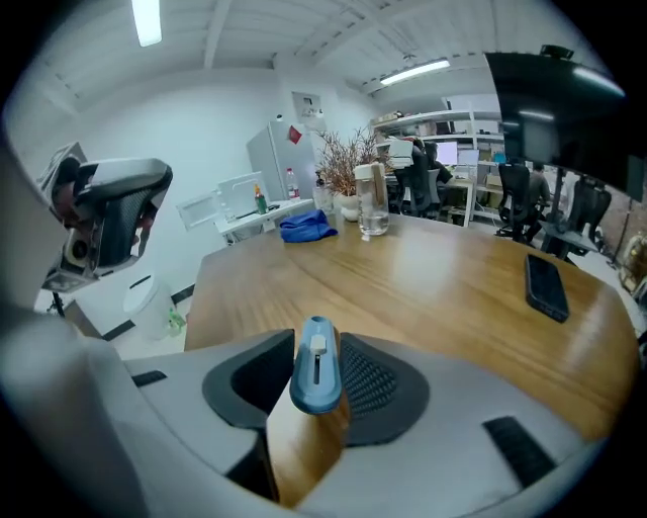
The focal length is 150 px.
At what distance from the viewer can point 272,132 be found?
113.8cm

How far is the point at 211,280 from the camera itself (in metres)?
0.31

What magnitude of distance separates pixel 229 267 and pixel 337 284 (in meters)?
0.28

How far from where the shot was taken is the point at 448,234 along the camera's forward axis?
297 mm

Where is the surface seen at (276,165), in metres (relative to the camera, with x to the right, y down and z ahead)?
(-0.410, -0.861, 1.289)

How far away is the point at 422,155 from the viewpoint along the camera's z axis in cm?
121.1

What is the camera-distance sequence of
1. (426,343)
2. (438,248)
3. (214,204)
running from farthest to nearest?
(214,204) → (438,248) → (426,343)

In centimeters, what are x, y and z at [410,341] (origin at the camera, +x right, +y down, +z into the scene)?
(9.0, 8.3, 12.7)

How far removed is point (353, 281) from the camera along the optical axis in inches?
8.97

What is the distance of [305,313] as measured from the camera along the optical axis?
0.19 meters

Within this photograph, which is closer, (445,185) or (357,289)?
(357,289)

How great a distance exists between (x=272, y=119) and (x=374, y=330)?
7.708 feet

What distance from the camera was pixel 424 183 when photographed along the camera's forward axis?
1.36 metres

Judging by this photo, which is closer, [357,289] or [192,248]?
[357,289]

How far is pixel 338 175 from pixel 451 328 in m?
0.44

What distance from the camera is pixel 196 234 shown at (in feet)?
4.87

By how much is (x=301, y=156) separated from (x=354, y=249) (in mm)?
1529

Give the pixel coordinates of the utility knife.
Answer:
[316,368]
